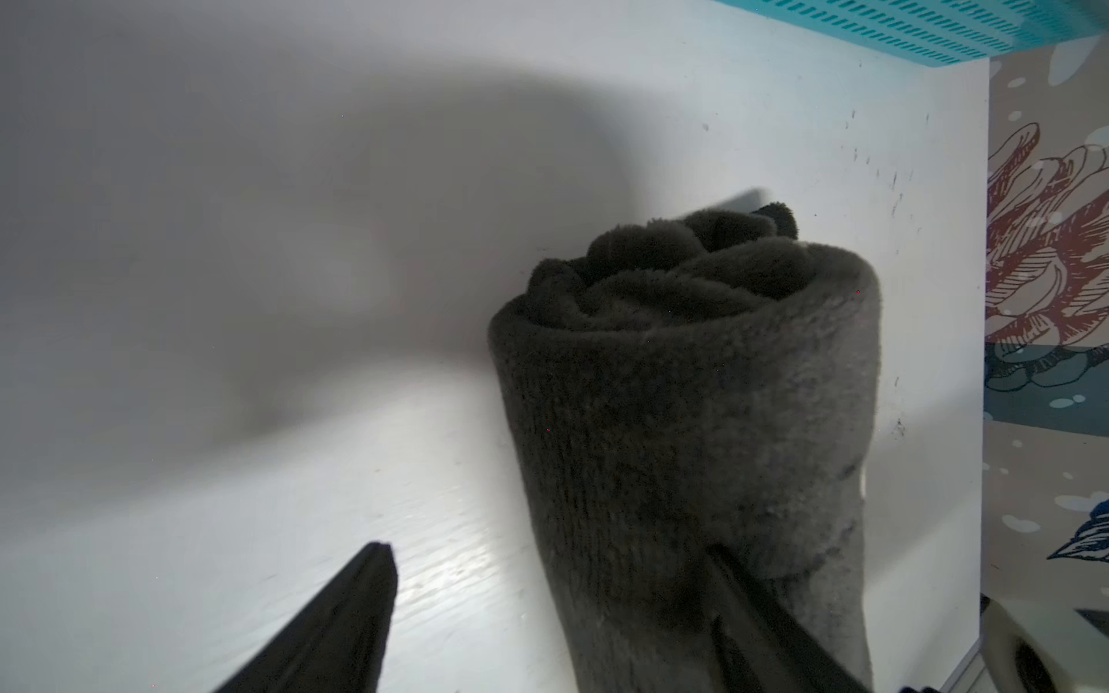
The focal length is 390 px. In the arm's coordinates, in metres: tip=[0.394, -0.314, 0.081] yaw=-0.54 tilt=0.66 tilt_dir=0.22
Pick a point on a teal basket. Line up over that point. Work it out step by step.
Teal basket: pixel (933, 32)
Spot straight below the gripper: (470, 475)
Gap right in the image ≈ 0.281 m
Gap up in the image ≈ 0.222 m
Image right, in the arm's axes = (cos(yaw), sin(yaw)) = (cos(-0.54), sin(-0.54)) = (0.858, -0.514)
Image up, in the arm's axes = (-sin(yaw), cos(yaw)) = (0.514, 0.858)
Move = gap right × image right + gap up × image up = 0.281 × (0.858, -0.514) + 0.222 × (0.514, 0.858) = (0.355, 0.046) m
New position = tip + move = (0.394, -0.314) + (0.355, 0.046) = (0.749, -0.268) m
Length of the move = √(0.355² + 0.046²) = 0.358 m
Lined up before moving (within 0.02 m)? 0.358 ≥ 0.02, so no
